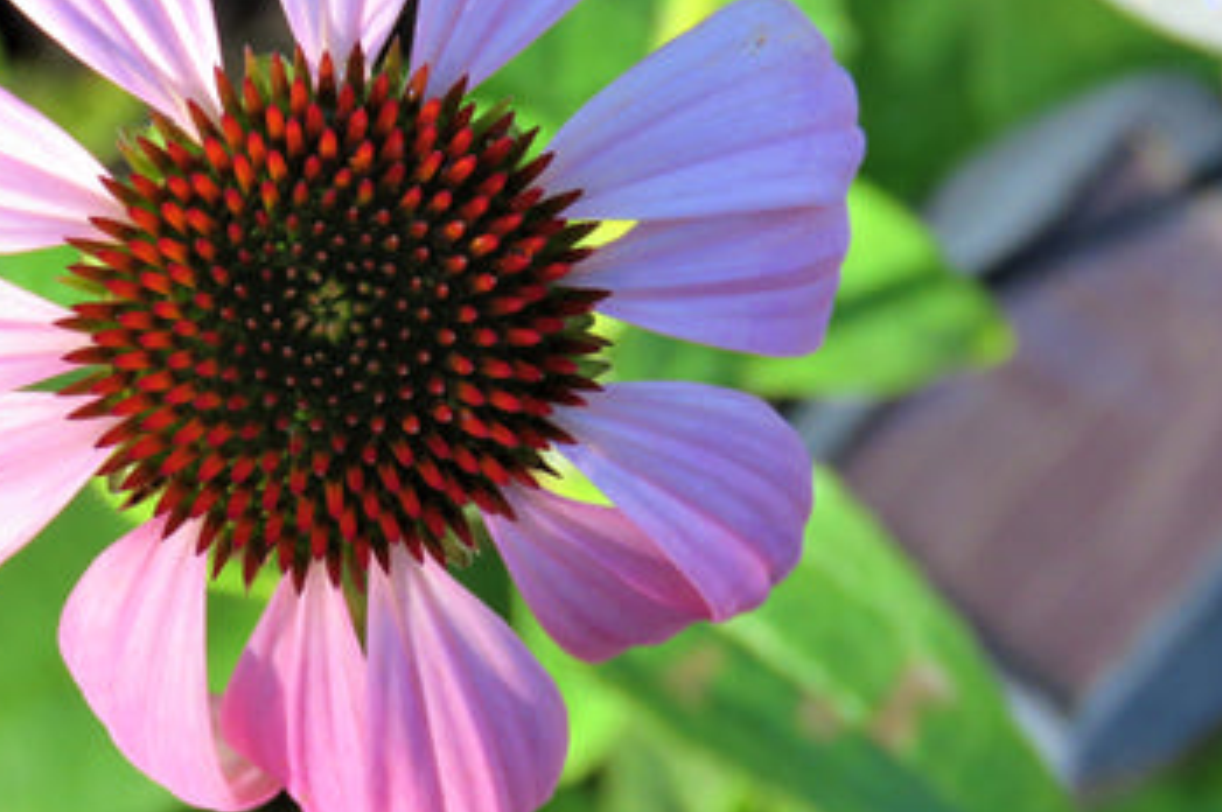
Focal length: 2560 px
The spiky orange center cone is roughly 3.2 centimetres across.
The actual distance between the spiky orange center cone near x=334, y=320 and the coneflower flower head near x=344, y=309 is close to 0.1 centimetres.
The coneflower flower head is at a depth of 15.6 centimetres.
